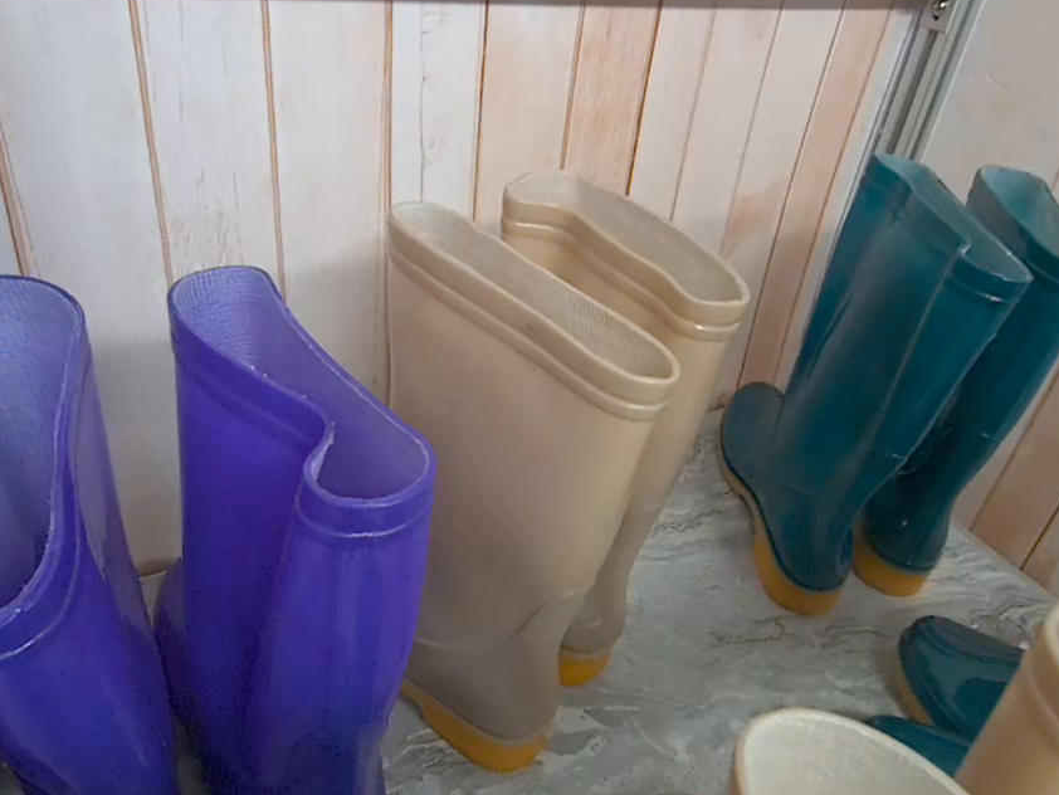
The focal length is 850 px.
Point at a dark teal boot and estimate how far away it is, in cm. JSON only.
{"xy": [926, 283], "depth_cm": 47.5}
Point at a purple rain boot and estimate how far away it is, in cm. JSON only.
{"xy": [297, 576], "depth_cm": 26.8}
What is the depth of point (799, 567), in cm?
59.8
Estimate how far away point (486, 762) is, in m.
0.477
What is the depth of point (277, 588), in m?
0.279
